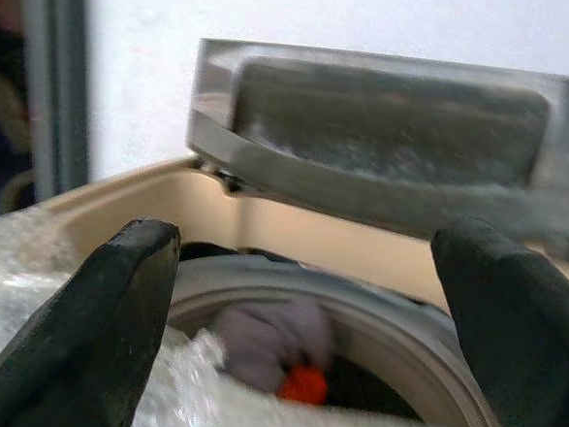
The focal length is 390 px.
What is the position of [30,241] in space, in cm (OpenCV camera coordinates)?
(-18.9, 2.1, 28.7)

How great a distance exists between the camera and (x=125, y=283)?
0.066 meters

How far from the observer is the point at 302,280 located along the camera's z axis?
0.472 meters

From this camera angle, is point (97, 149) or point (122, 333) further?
point (97, 149)

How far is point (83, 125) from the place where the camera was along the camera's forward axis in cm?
73.5

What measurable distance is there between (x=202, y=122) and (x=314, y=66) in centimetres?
14.5

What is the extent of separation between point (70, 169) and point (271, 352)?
0.574 metres

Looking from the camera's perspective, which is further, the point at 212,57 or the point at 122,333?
the point at 212,57

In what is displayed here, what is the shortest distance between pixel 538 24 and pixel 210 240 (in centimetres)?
44.6

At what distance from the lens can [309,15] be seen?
527mm

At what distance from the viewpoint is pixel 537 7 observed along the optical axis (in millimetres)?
434

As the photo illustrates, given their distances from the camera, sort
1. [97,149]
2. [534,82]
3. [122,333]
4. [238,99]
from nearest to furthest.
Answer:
1. [122,333]
2. [534,82]
3. [238,99]
4. [97,149]

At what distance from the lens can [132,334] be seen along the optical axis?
7.1 cm

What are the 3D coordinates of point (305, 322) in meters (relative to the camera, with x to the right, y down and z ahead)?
(0.023, 0.121, 0.439)

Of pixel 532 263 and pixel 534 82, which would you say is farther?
pixel 534 82

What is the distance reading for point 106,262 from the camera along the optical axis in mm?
70

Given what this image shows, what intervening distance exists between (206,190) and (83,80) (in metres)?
0.431

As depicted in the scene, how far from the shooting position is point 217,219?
46.8cm

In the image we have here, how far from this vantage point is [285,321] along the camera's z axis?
0.437m

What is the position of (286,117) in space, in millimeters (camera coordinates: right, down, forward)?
(2, -104, 428)

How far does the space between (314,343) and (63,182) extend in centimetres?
59.3

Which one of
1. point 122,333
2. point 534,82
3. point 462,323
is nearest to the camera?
point 122,333

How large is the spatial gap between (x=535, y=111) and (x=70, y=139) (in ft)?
2.413
